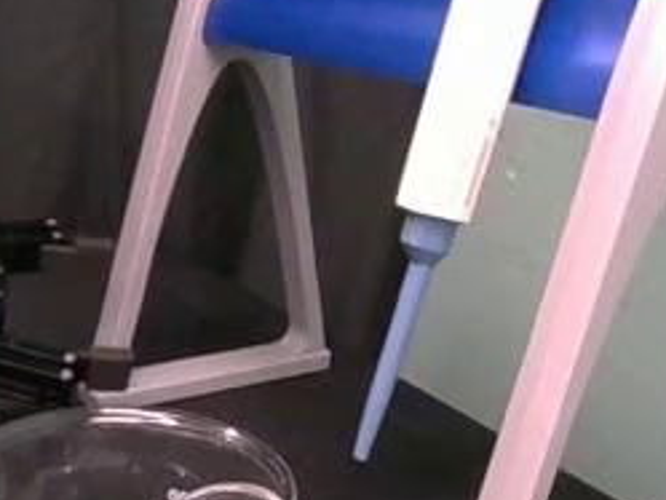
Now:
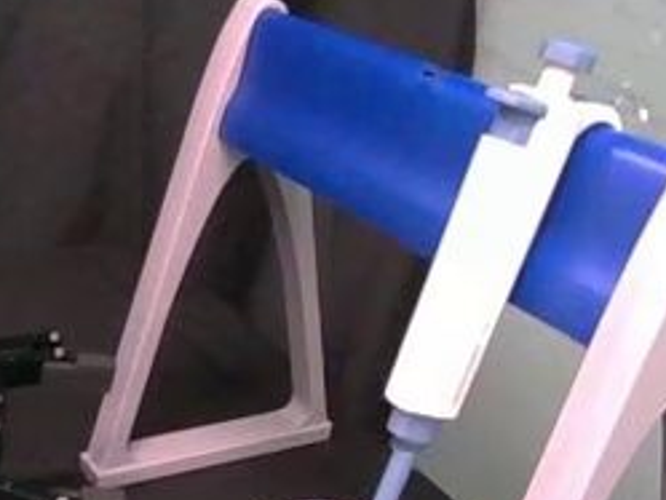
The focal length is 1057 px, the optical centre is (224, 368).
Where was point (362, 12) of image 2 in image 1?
out of view
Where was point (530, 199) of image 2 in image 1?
out of view
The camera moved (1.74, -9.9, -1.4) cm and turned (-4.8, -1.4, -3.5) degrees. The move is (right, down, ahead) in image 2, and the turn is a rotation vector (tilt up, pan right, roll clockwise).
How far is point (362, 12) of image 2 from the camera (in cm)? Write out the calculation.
Match in image 1: out of view, so can't triangulate
Estimated depth ≈ 91.8 cm
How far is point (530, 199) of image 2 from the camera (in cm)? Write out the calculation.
Match in image 1: out of view, so can't triangulate
Estimated depth ≈ 36.1 cm
